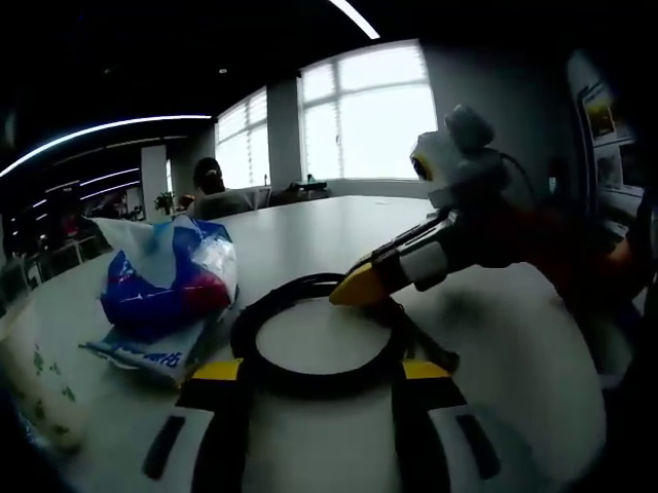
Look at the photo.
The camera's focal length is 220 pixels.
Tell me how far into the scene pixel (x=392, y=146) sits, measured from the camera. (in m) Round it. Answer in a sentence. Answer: The z-distance from the camera to pixel (x=392, y=146) is 2.03 m.
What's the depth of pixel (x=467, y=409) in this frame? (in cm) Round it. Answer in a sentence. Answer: From the viewpoint of this photo, pixel (x=467, y=409) is 5 cm away.
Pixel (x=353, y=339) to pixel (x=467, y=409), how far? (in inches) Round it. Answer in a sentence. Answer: The real-world distance between pixel (x=353, y=339) and pixel (x=467, y=409) is approximately 4 in.
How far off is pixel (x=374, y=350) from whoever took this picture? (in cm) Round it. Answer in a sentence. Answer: The camera sees pixel (x=374, y=350) at a depth of 14 cm.
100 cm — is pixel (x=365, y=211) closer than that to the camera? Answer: yes
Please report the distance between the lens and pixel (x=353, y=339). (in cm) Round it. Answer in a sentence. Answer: Pixel (x=353, y=339) has a depth from the camera of 15 cm.
